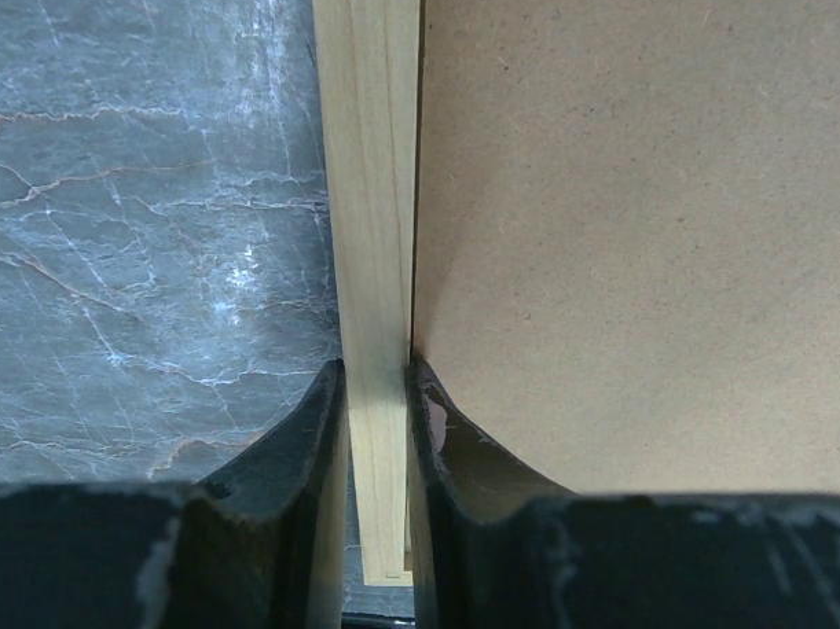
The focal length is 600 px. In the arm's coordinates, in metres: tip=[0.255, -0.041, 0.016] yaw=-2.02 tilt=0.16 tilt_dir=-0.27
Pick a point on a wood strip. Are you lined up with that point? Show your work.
Wood strip: pixel (366, 3)
Where the gripper would land: (378, 374)
Offset right in the image ≈ -0.001 m
Offset up in the image ≈ 0.087 m
Image right, in the arm's axes = (cos(yaw), sin(yaw)) = (cos(-2.02), sin(-2.02)) = (-0.434, -0.901)
Image up, in the arm's axes = (-sin(yaw), cos(yaw)) = (0.901, -0.434)
Move = offset right × image right + offset up × image up = -0.001 × (-0.434, -0.901) + 0.087 × (0.901, -0.434) = (0.079, -0.037) m
Target = tip + move = (0.255, -0.041) + (0.079, -0.037) = (0.334, -0.078) m
Length of the move = √(0.079² + (-0.037)²) = 0.087 m
Lined up (within 0.02 m)? 0.087 ≥ 0.02, so no
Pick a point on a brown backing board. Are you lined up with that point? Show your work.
Brown backing board: pixel (686, 302)
Where the gripper would land: (378, 374)
Offset right in the image ≈ 0.073 m
Offset up in the image ≈ 0.020 m
Image right, in the arm's axes = (cos(yaw), sin(yaw)) = (cos(-2.02), sin(-2.02)) = (-0.434, -0.901)
Image up, in the arm's axes = (-sin(yaw), cos(yaw)) = (0.901, -0.434)
Move = offset right × image right + offset up × image up = 0.073 × (-0.434, -0.901) + 0.020 × (0.901, -0.434) = (-0.014, -0.074) m
Target = tip + move = (0.255, -0.041) + (-0.014, -0.074) = (0.241, -0.115) m
Length of the move = √((-0.014)² + (-0.074)²) = 0.075 m
Lined up (within 0.02 m)? 0.075 ≥ 0.02, so no
